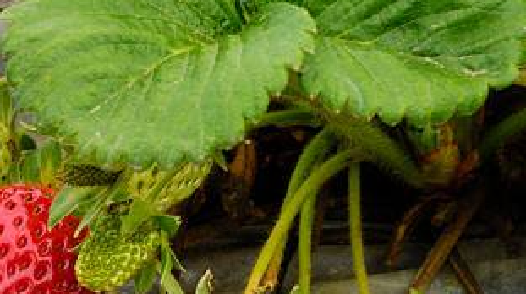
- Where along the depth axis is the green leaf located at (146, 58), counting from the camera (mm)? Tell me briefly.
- Depth: 398 millimeters.
